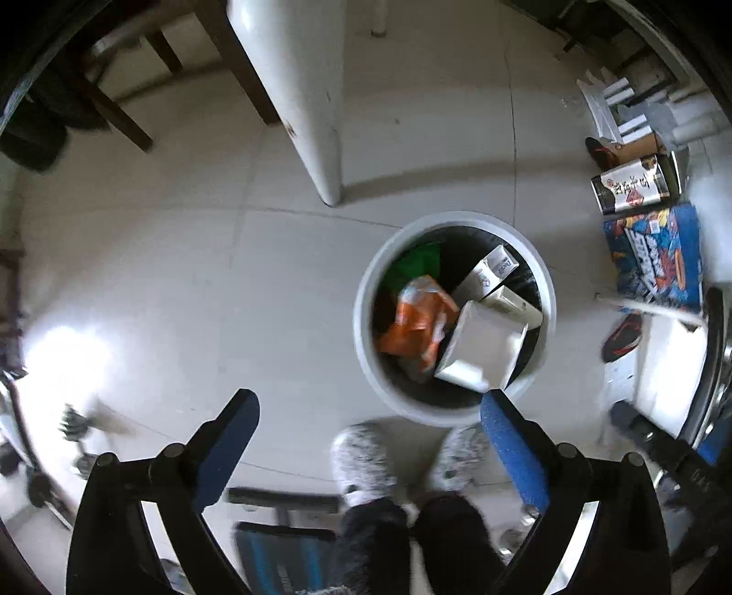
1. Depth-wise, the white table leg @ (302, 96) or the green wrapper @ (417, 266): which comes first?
Should be the white table leg.
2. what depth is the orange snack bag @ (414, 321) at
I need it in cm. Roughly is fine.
Somewhere near 33 cm.
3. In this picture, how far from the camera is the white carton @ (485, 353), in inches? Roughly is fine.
Approximately 12 in.
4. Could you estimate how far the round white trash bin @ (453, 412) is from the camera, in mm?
315 mm.
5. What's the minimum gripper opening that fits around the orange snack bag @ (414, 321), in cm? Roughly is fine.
Best guess: 7 cm.
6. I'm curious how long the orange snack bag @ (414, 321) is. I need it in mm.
It measures roughly 100 mm.
